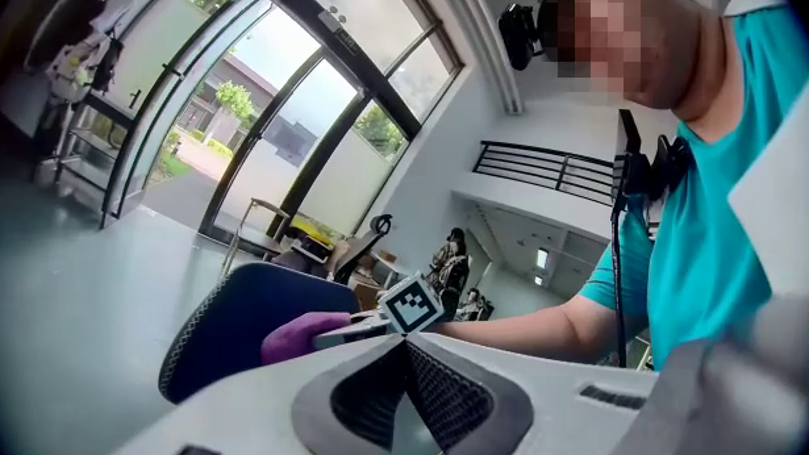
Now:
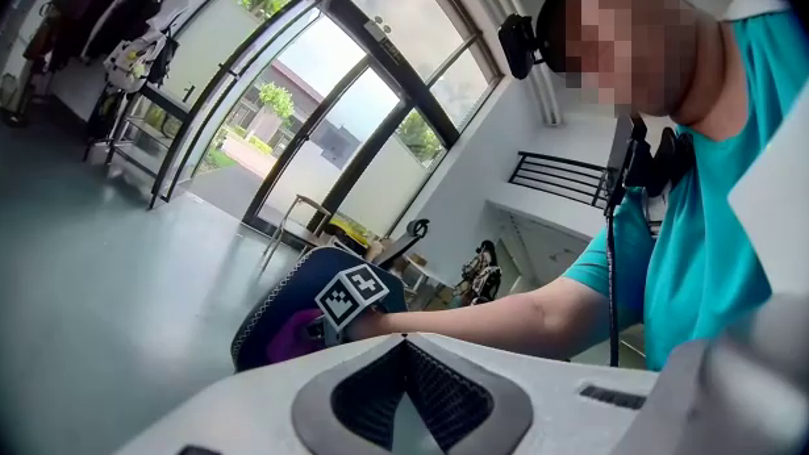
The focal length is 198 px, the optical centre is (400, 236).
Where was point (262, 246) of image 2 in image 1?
[221, 257]
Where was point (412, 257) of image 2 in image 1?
[380, 254]
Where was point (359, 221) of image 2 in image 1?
[324, 221]
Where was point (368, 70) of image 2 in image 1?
[323, 62]
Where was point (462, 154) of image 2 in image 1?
[424, 146]
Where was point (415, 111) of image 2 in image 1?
[374, 103]
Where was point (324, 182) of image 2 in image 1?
[281, 183]
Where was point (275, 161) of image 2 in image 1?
[228, 163]
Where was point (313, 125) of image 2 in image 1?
[266, 122]
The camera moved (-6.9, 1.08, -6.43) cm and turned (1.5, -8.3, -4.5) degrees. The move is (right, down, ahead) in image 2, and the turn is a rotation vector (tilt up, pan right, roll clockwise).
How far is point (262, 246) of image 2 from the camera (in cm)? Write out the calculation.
Match in image 1: (221, 257)
Lens distortion: too large to triangulate
Depth by eye: about 183.6 cm
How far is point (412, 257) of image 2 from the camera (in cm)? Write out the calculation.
Match in image 1: (380, 254)
Lens distortion: small
With the camera's turn undone = (380, 254) rotated by (-1.5, 8.3, 4.5) degrees = (407, 259)
Shift in x = 407 - 412 = -5 px, too small to triangulate
Depth by eye: about 262.0 cm
